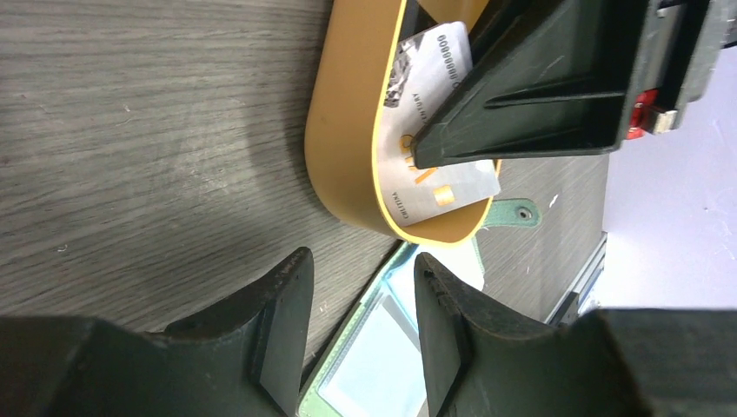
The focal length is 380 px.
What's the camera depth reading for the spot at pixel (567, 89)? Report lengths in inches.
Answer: about 5.6 inches
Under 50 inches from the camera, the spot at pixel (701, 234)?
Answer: yes
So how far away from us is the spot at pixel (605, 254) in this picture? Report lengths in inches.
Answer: about 27.4 inches
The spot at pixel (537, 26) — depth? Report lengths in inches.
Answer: about 5.0 inches
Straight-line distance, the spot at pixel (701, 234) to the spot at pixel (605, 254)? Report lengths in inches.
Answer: about 5.7 inches
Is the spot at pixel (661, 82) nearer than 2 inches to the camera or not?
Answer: no
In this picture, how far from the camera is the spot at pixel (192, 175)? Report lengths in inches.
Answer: about 4.9 inches
